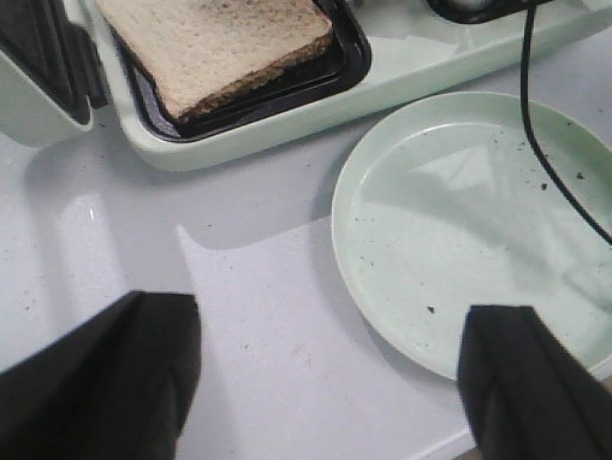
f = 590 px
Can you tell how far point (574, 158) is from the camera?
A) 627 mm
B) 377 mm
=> B) 377 mm
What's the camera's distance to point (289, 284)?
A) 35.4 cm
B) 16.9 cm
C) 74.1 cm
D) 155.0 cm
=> A) 35.4 cm
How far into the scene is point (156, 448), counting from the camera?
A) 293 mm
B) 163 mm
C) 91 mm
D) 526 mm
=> C) 91 mm
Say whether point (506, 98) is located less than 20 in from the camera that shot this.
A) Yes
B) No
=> A) Yes
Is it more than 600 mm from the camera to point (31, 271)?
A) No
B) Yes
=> A) No
